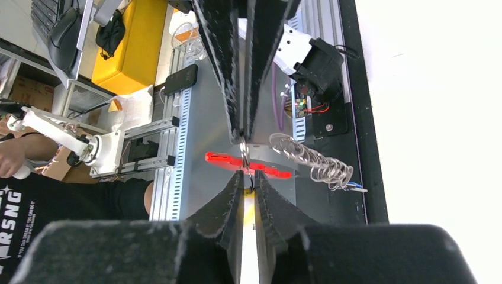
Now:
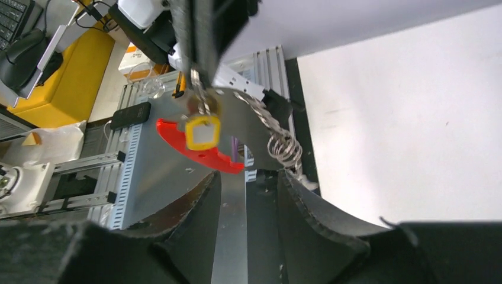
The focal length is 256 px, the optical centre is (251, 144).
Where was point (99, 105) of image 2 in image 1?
[162, 68]
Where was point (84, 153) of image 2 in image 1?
[155, 115]
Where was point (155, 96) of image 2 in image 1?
[201, 57]
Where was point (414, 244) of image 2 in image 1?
on the gripper
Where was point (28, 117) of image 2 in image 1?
[108, 86]
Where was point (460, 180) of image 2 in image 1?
out of view
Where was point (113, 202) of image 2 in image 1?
[173, 164]
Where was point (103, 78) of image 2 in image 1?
[162, 41]
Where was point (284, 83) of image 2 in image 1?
[337, 24]
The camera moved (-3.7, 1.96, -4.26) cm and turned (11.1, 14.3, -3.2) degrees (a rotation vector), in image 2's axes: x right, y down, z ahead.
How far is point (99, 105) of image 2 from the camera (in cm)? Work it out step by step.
In image 1: (162, 68)
Lens distortion: small
Without the rotation = (162, 68) rotated by (-11.1, -14.3, 3.2) degrees = (91, 107)
Disparity in x = 91 - 99 = -8 px, too small to triangulate
Depth ~ 214.9 cm
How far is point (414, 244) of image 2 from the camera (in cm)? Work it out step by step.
In image 1: it moves with the camera, so can't triangulate
Depth ~ 3.1 cm
